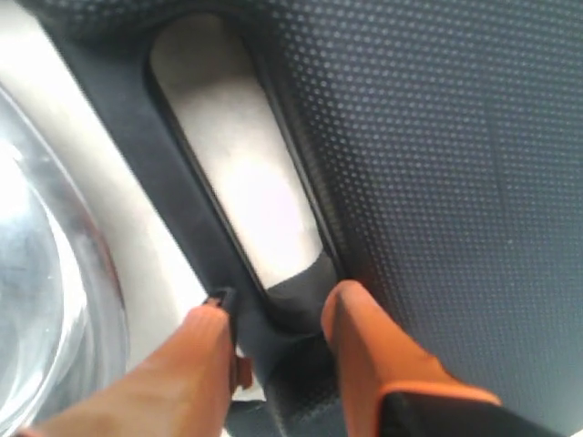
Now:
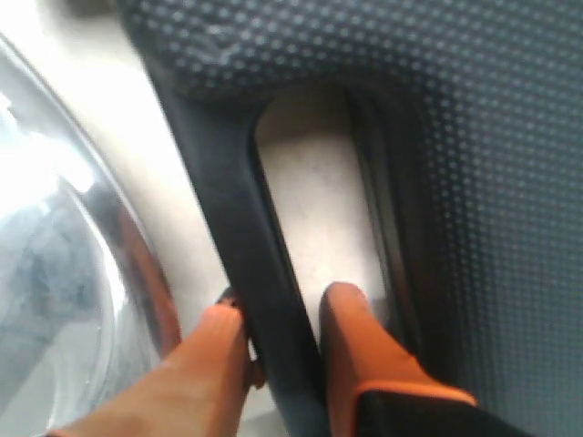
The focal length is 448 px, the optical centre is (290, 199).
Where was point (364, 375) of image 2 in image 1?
on the gripper
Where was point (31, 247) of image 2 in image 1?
out of view
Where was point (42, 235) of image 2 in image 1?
out of view
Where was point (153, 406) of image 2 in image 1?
on the gripper
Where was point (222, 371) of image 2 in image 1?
on the gripper
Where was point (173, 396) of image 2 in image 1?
on the gripper
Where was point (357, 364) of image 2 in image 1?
on the gripper
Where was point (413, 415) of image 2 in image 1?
on the gripper
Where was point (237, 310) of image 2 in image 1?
on the gripper
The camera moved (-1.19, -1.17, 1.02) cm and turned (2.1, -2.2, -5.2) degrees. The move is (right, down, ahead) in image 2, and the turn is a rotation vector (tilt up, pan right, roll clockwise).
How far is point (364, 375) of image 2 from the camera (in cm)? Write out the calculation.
Match in image 1: it moves with the camera, so can't triangulate
Depth by eye: about 7.5 cm
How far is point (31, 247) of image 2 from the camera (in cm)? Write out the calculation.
Match in image 1: out of view, so can't triangulate
Depth by eye: about 12.1 cm
